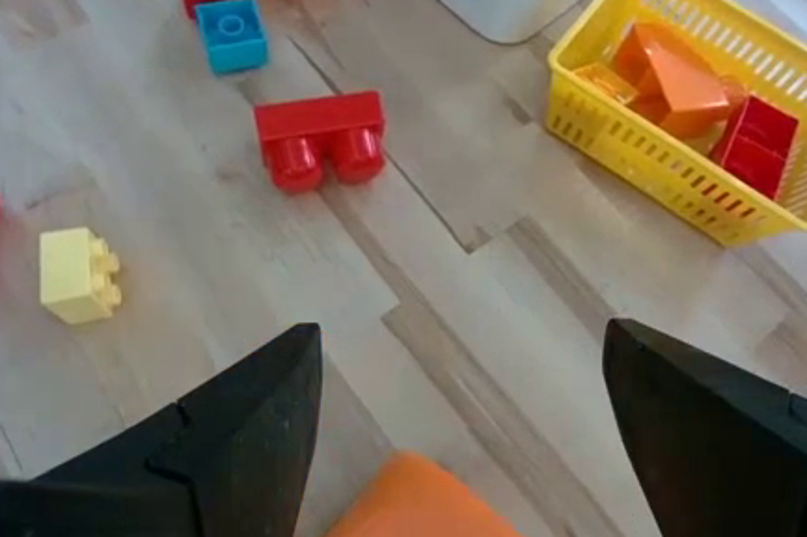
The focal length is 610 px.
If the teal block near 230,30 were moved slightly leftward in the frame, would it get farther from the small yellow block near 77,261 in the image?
no

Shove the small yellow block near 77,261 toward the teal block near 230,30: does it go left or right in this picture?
right

